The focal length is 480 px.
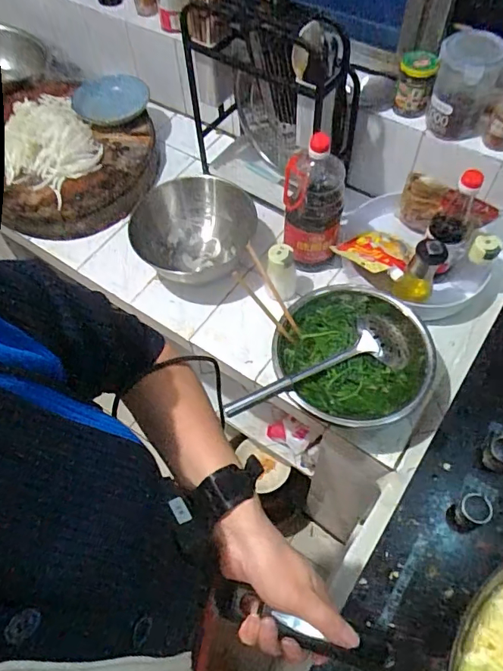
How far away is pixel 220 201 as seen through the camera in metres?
0.92

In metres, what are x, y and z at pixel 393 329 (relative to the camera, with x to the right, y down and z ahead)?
(0.221, -0.010, 0.751)

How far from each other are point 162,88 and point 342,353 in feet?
2.39

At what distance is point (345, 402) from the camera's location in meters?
0.70

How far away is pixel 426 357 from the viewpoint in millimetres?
734

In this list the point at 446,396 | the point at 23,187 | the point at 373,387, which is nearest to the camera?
the point at 373,387

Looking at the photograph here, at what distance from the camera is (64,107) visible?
964 mm

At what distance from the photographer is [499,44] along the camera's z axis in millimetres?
736

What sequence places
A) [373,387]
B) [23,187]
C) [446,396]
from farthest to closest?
[23,187], [446,396], [373,387]

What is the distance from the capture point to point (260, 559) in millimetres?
387

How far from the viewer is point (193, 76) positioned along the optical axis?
0.84m

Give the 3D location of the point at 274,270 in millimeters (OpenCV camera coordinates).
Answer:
(39, -110, 823)

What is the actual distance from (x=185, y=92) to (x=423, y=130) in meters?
0.50

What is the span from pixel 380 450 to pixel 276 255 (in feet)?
1.17

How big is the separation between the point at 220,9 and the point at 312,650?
797 millimetres

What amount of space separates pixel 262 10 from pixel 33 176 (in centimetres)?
50.1

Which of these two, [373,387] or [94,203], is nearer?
[373,387]

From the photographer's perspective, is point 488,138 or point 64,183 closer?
point 488,138

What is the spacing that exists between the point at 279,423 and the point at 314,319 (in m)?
0.40

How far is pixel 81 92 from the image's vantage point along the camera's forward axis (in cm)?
101.3

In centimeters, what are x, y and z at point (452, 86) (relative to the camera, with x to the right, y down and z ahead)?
(33.0, -40.9, 79.4)

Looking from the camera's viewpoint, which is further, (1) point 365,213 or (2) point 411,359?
(1) point 365,213

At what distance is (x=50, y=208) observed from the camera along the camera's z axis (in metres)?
0.89
